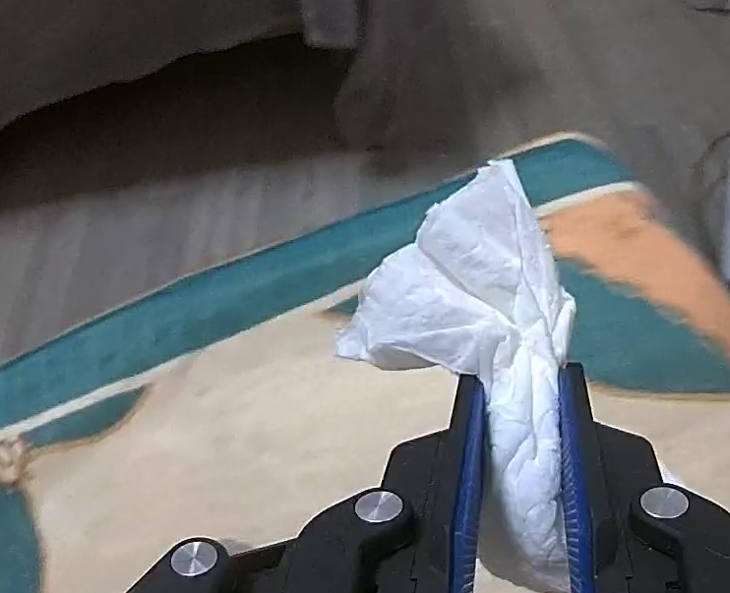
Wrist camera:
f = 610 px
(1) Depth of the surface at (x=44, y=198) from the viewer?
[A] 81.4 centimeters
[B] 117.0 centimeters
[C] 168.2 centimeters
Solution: A
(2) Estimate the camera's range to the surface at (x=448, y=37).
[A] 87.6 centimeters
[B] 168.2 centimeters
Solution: A
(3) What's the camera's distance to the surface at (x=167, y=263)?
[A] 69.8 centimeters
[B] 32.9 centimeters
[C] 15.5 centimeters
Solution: A
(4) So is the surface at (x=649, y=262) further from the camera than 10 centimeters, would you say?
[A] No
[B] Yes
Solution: B
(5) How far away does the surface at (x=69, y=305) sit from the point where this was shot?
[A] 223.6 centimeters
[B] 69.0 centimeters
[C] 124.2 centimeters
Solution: B
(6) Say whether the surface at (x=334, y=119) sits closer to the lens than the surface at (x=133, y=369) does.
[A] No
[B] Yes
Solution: A
